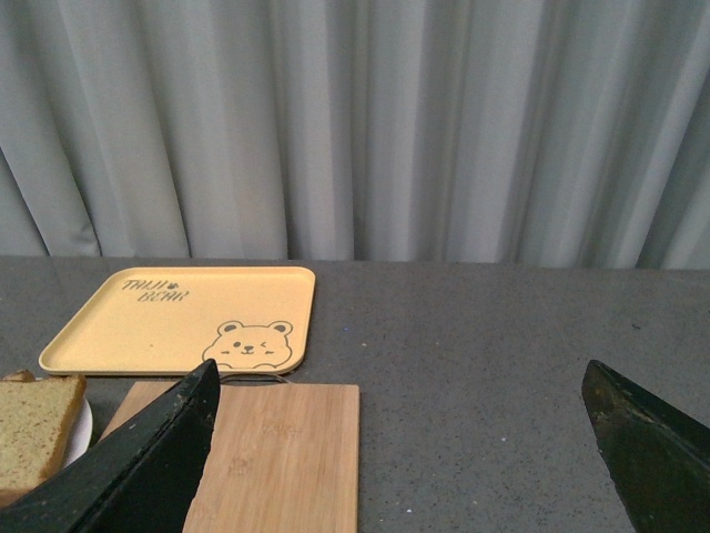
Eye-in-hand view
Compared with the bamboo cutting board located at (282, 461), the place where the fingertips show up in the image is higher.
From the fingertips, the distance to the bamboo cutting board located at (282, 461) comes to 0.327 metres.
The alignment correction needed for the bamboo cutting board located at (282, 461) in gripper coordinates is 0.073 metres to the left and 0.266 metres down.
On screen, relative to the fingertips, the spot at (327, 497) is lower.
